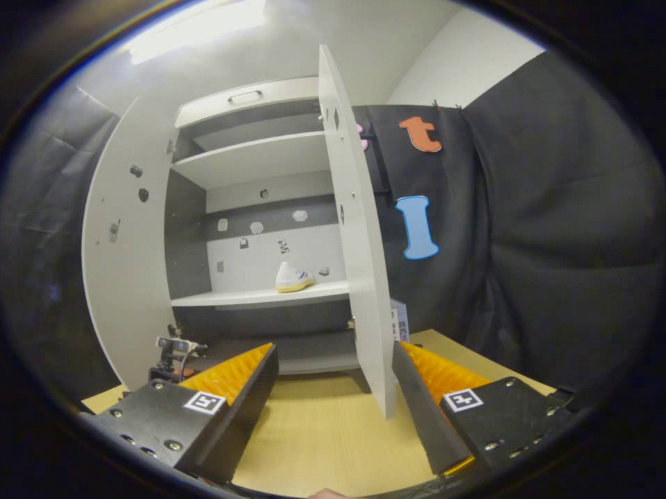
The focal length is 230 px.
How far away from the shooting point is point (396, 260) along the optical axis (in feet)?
3.001

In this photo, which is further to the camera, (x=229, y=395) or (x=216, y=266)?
(x=216, y=266)

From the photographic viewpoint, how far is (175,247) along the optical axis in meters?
0.545

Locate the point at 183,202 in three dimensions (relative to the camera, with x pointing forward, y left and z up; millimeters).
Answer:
(604, 497, 180)

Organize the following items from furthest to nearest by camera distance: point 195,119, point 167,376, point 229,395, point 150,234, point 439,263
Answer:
point 439,263, point 195,119, point 150,234, point 167,376, point 229,395

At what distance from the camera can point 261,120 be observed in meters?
0.614

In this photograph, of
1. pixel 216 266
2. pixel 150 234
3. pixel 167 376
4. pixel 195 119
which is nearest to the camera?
pixel 167 376

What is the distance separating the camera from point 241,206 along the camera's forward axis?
2.568 feet

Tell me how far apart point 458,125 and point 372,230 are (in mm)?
1251

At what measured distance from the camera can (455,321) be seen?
2.971 feet

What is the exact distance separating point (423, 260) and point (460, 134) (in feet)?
2.754

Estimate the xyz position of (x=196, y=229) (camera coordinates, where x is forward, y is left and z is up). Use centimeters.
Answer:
(69.2, 49.1, 8.7)

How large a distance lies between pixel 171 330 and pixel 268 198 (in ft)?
1.992

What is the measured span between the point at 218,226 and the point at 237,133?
41.2cm

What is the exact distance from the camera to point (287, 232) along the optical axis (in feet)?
2.591

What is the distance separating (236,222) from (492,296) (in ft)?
4.061

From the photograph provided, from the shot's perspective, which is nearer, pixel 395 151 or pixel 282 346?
pixel 282 346

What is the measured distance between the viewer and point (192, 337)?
0.505m

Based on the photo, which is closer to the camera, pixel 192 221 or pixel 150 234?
pixel 150 234

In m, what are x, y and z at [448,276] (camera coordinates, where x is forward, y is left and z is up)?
(0.894, -0.517, -0.137)

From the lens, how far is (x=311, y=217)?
797mm

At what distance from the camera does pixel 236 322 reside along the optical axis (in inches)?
28.27

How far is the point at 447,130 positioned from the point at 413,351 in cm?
128.1
